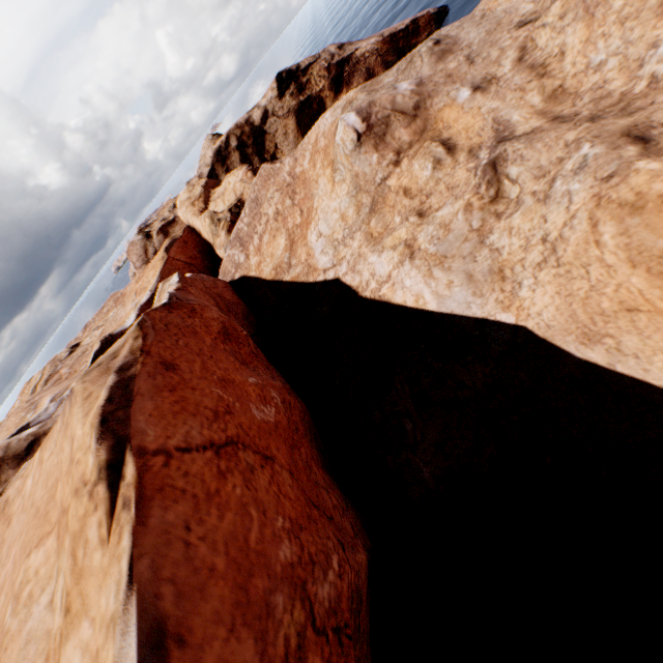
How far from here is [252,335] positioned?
20219 mm

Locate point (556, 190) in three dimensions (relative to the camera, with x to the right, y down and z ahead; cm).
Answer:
(659, -414, 970)

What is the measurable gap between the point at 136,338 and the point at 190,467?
4.05 m

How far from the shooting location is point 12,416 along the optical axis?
88.2 ft

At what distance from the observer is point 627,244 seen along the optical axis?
8.06 meters

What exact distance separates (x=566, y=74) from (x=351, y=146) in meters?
8.61

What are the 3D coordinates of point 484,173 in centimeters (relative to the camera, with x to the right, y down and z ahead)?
(558, -577, 1210)

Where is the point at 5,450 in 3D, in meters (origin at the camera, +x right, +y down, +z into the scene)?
(-17.29, 6.30, 17.59)

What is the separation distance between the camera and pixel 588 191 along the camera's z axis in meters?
8.86

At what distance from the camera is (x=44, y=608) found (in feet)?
15.7

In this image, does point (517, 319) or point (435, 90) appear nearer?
point (517, 319)

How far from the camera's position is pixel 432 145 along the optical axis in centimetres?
1455

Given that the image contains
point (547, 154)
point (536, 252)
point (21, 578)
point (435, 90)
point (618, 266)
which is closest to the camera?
point (21, 578)

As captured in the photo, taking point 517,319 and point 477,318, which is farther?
point 477,318

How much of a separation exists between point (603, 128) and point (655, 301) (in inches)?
217

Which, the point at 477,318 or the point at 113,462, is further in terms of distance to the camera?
the point at 477,318

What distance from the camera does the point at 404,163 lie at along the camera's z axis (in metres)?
15.3

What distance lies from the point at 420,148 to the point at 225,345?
12.1 m

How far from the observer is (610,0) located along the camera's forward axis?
10.8 meters

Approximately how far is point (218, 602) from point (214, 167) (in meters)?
50.5

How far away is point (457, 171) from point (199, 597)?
1496 cm

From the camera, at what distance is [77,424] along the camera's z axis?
6207mm

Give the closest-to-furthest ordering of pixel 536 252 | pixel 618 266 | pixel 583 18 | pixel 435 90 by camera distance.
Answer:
pixel 618 266 < pixel 536 252 < pixel 583 18 < pixel 435 90
